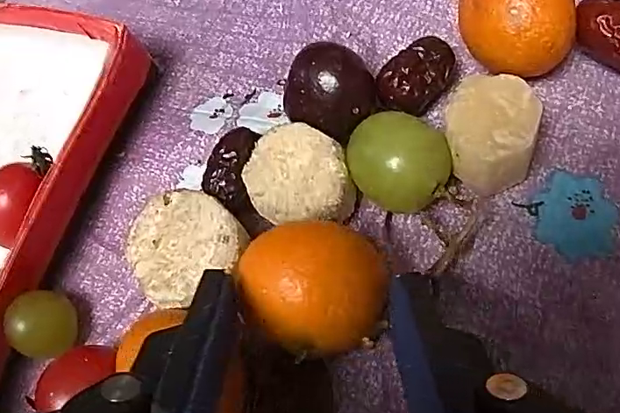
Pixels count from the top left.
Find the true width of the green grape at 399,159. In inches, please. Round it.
1 inch

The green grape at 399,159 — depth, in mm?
135 millimeters

